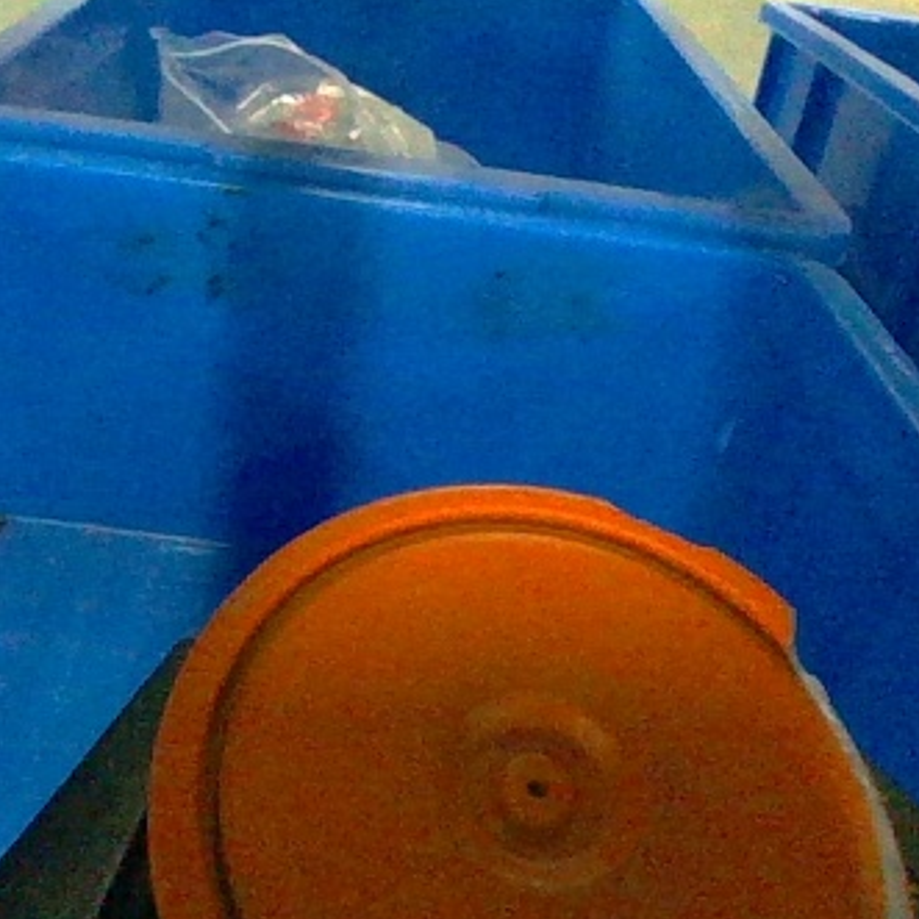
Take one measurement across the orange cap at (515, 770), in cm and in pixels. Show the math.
True size ≈ 4.2 cm
Endpoints: (154, 770), (853, 770)
Size in pixels = 853 - 154 = 699 px
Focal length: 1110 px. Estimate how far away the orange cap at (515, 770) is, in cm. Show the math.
Depth = focal length · true size / size in pixels = 1110 · 4.2 / 699 = 6.7 cm
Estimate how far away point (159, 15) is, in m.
0.728
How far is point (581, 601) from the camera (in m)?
0.067
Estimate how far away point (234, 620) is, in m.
0.074
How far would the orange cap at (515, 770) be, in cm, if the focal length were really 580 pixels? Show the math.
Depth = focal length · true size / size in pixels = 580 · 4.2 / 699 = 3.5 cm
